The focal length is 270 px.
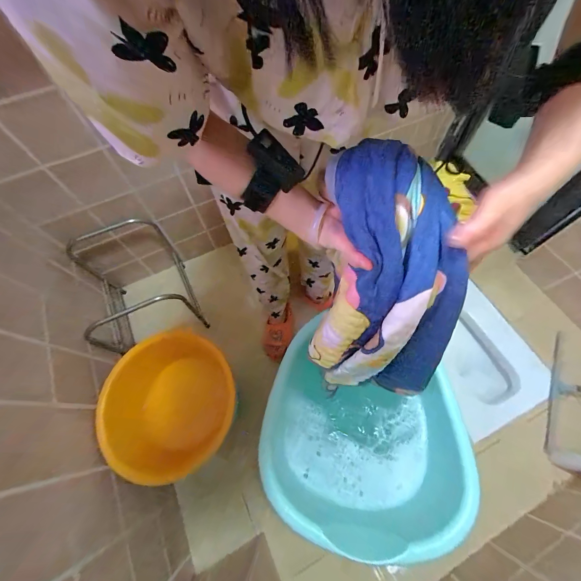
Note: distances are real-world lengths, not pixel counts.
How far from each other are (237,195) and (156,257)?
100.6cm

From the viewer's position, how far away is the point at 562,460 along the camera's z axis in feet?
3.134

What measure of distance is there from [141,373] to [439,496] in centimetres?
82.8

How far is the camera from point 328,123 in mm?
269

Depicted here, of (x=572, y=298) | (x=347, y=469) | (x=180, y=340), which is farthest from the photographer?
(x=572, y=298)

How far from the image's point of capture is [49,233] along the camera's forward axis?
0.790 meters

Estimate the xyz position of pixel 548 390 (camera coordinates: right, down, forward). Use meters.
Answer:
(0.959, 0.373, 1.006)

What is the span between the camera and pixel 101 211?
864 millimetres

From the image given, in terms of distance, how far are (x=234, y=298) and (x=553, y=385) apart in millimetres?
1286

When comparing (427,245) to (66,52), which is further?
(427,245)

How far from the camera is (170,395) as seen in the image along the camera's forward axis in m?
0.852

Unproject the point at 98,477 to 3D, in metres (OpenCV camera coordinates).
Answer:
(-0.434, 0.422, 0.610)

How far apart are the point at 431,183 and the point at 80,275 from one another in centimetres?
107.7

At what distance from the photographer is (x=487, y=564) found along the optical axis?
737 millimetres

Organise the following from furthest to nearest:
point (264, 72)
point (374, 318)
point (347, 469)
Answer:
1. point (347, 469)
2. point (374, 318)
3. point (264, 72)

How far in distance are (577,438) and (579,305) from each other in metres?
0.489

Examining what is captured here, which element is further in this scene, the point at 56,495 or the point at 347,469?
the point at 347,469

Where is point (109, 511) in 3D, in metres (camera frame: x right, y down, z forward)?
(-0.397, 0.486, 0.595)

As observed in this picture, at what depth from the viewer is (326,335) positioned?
1.298 feet

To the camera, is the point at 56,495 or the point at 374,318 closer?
the point at 374,318

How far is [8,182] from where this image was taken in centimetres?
66.3

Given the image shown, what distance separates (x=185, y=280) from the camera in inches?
44.38

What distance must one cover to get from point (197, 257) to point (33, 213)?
535 mm
